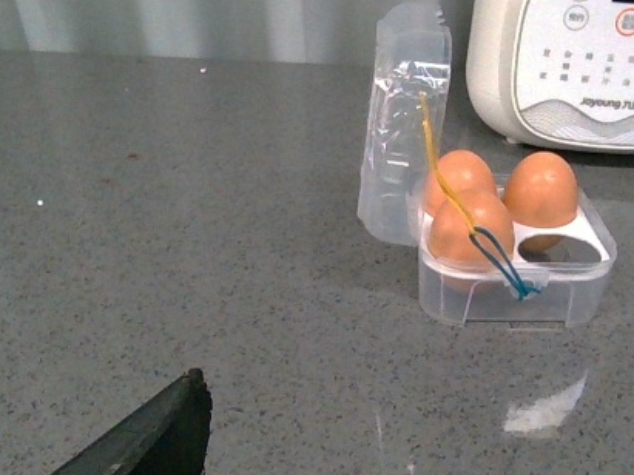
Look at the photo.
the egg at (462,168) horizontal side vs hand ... right
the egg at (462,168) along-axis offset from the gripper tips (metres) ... 0.23
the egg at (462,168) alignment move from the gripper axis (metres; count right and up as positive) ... (0.02, -0.05)
